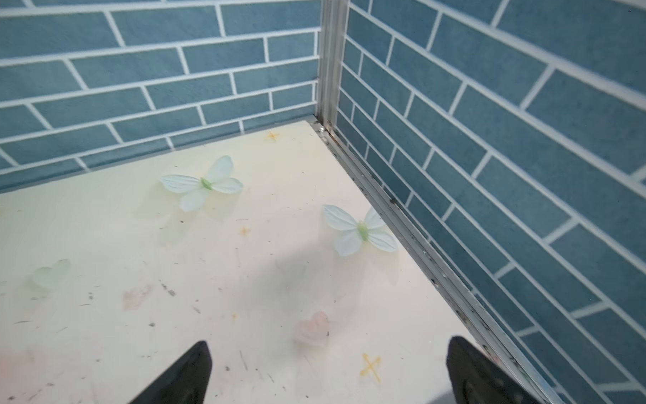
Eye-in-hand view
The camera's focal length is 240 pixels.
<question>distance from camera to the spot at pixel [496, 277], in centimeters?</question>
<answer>29.4</answer>
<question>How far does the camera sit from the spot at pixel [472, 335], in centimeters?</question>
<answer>27.3</answer>
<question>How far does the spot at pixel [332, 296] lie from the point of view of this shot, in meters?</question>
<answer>0.277</answer>
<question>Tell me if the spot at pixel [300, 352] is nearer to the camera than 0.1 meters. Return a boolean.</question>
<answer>False</answer>
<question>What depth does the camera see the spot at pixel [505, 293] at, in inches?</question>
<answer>11.4</answer>
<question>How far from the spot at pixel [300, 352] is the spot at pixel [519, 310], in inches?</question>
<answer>10.3</answer>
